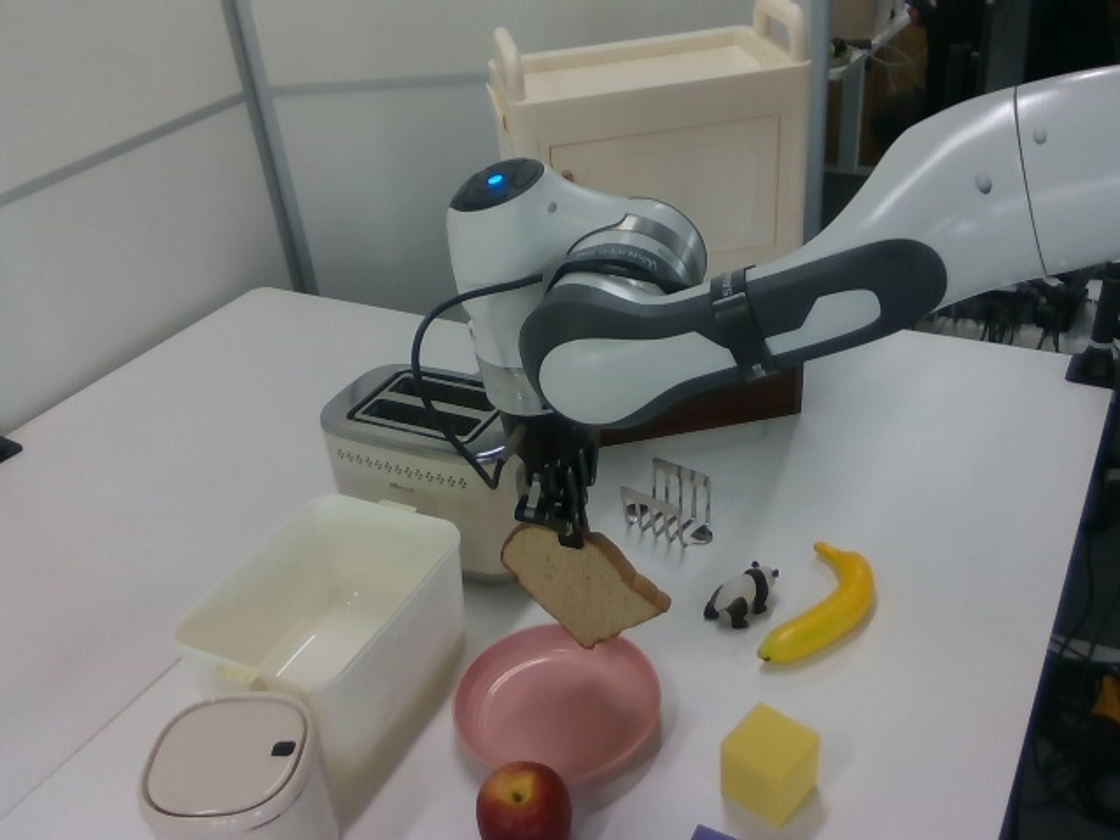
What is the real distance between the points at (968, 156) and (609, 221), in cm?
22.9
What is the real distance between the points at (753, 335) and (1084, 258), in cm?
18.5
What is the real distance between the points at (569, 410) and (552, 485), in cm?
20.4
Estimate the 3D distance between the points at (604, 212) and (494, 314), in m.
0.11
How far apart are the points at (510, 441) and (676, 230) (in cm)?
23.3
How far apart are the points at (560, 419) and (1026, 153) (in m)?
0.38
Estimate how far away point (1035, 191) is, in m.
0.57
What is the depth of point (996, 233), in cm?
58.6
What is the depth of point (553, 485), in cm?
86.9
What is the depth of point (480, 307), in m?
0.75
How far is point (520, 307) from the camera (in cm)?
74.2
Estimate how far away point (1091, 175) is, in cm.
55.8
